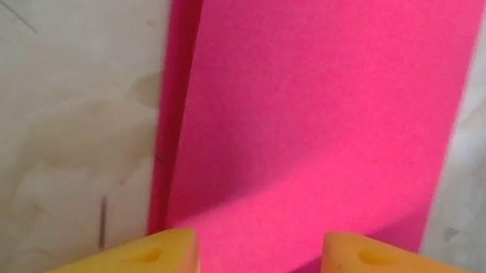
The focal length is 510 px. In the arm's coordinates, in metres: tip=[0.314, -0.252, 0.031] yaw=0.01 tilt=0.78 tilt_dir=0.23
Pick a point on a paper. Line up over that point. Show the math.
Paper: at (332, 50)
Where the gripper would land: (221, 227)
Gap right in the image ≈ 0.028 m
Gap up in the image ≈ 0.032 m
Image right, in the arm's axes = (cos(yaw), sin(yaw)) = (cos(0.01), sin(0.01)) = (1.000, 0.010)
Image up, in the arm's axes = (-sin(yaw), cos(yaw)) = (-0.010, 1.000)
Move = gap right × image right + gap up × image up = 0.028 × (1.000, 0.010) + 0.032 × (-0.010, 1.000) = (0.028, 0.032) m
Goal = tip + move = (0.314, -0.252) + (0.028, 0.032) = (0.342, -0.220) m
Length of the move = √(0.028² + 0.032²) = 0.043 m
Lined up before the move (within 0.02 m)? 0.043 ≥ 0.02, so no
